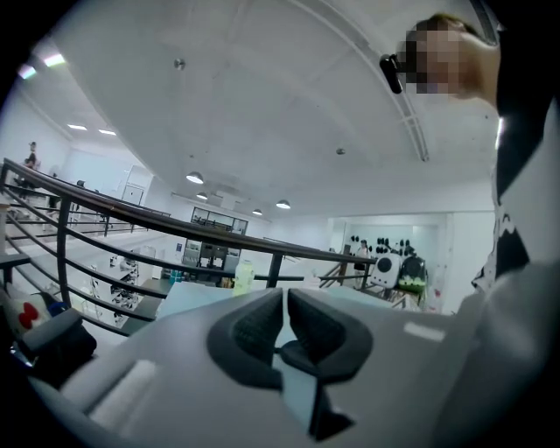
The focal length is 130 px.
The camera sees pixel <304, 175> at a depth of 176.4 in.
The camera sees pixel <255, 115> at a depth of 95.4 in.
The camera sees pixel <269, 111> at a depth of 91.2 in.
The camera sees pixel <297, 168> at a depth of 164.7 in.
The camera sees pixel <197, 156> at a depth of 150.6 in.
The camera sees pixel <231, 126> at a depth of 107.7 in.
